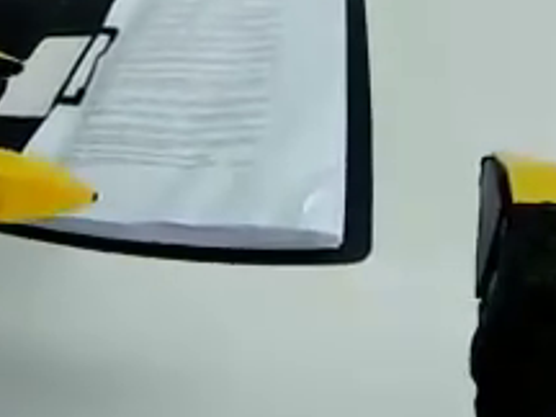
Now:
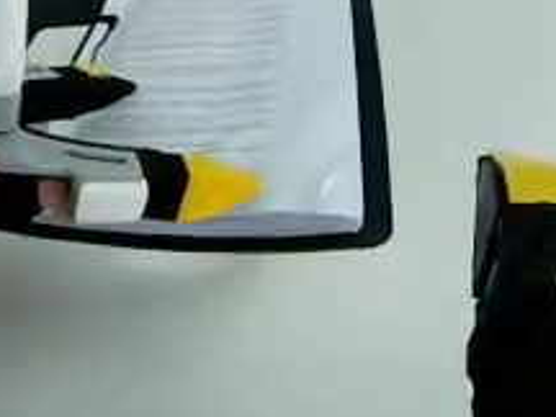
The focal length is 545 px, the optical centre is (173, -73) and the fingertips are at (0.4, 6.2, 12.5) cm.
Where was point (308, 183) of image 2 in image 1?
[290, 199]
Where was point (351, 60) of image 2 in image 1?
[342, 80]
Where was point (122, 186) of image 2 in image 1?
[112, 194]
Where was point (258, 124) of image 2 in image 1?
[246, 140]
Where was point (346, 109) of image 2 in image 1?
[333, 127]
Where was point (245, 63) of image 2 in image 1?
[238, 79]
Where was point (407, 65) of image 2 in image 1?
[398, 87]
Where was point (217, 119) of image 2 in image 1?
[206, 133]
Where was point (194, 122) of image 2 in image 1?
[183, 135]
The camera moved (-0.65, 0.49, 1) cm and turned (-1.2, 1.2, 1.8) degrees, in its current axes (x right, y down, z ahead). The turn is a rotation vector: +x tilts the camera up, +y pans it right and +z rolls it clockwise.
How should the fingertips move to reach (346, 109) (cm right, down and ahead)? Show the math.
In image 1: (333, 127)
Lens distortion: too large to triangulate
Depth: about 29.3 cm
Right of the camera: about 10.0 cm
Down from the camera: about 10.6 cm
From the fingertips = (right, down, depth) - fingertips = (10.0, 10.6, 29.3) - (0.4, 6.2, 12.5) = (9.6, 4.4, 16.8) cm
Between the fingers? no
